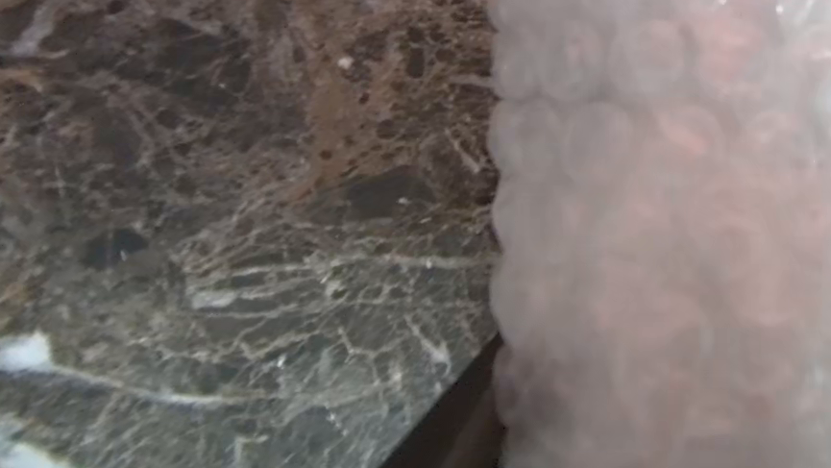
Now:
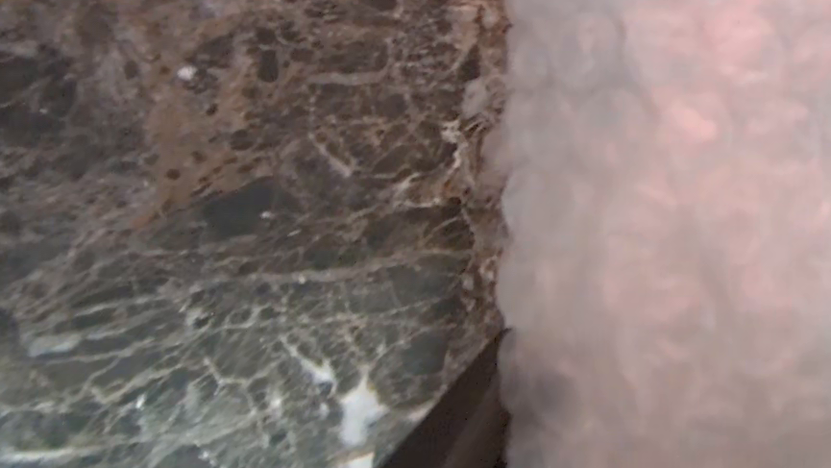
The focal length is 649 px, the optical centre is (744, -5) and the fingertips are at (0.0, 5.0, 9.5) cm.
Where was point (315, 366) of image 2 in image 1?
[433, 347]
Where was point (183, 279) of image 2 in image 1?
[327, 252]
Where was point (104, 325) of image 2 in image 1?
[256, 287]
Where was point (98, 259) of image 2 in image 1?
[256, 226]
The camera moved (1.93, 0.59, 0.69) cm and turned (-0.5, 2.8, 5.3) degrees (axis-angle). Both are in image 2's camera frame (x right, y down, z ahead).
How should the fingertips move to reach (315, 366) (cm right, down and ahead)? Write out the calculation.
Match in image 1: (433, 347)
Lens distortion: small
With the camera's turn undone = (433, 347) rotated by (0.5, -2.8, -5.3) degrees = (429, 377)
Disparity in x = 429 − 315 = 114 px
Pixels from centre = 429 − 744 = -315 px
Depth = (focal length × move right − pixels from centre × move ahead) / disparity = (649 × 1.93 − (-315) × 0.69) / 114 = (1252.57 − (-217.35)) / 114 = 1469.92 / 114 = 12.9 cm
Right of the camera ≈ -8.6 cm
Down from the camera ≈ 6.9 cm
From the fingertips = (right, down, depth) − fingertips = (-8.6, 6.9, 12.9) − (0.0, 5.0, 9.5) = (-8.6, 1.9, 3.4) cm
Is that point where the fingertips would close? no
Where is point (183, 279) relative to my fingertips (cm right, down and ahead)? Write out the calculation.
Match in image 1: (327, 252)
Lens distortion: small
With the camera's turn undone = (327, 252) rotated by (0.5, -2.8, -5.3) degrees = (309, 294)
Disparity in x = 309 − 183 = 126 px
Pixels from centre = 309 − 744 = -435 px
Depth = (focal length × move right − pixels from centre × move ahead) / disparity = (649 × 1.93 − (-435) × 0.69) / 126 = (1252.57 − (-300.15)) / 126 = 1552.72 / 126 = 12.3 cm
Right of the camera ≈ -10.7 cm
Down from the camera ≈ 5.1 cm
From the fingertips = (right, down, depth) − fingertips = (-10.7, 5.1, 12.3) − (0.0, 5.0, 9.5) = (-10.7, 0.1, 2.8) cm
Is that point where the fingertips would close? no
